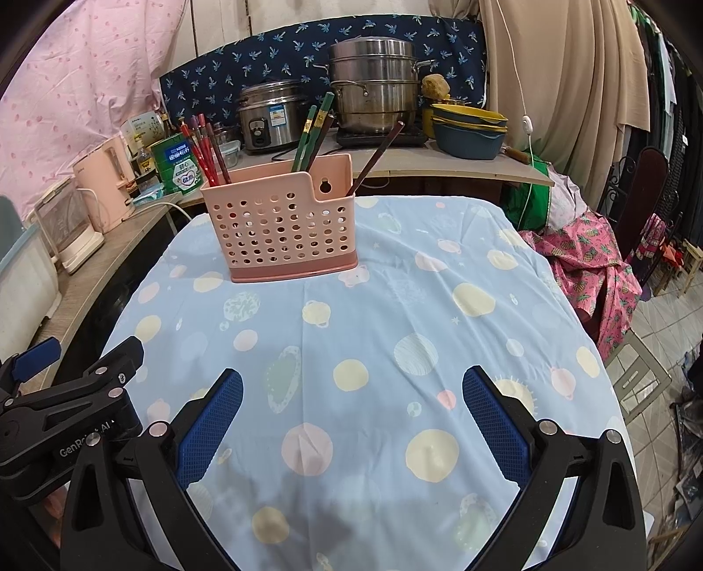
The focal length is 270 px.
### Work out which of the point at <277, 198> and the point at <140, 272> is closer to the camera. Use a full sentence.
Of the point at <277, 198> and the point at <140, 272>, nearest the camera position is the point at <277, 198>.

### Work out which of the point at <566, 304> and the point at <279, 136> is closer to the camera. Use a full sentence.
Of the point at <566, 304> and the point at <279, 136>, nearest the camera position is the point at <566, 304>.

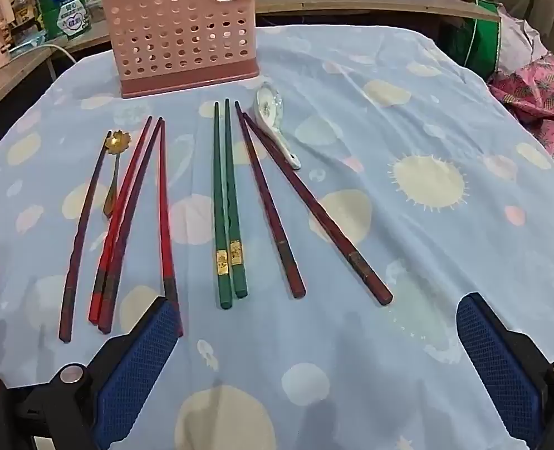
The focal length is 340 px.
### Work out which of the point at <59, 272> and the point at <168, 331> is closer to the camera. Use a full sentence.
Of the point at <59, 272> and the point at <168, 331>, nearest the camera position is the point at <168, 331>.

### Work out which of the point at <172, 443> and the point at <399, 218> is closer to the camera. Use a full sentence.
Of the point at <172, 443> and the point at <399, 218>, nearest the camera position is the point at <172, 443>.

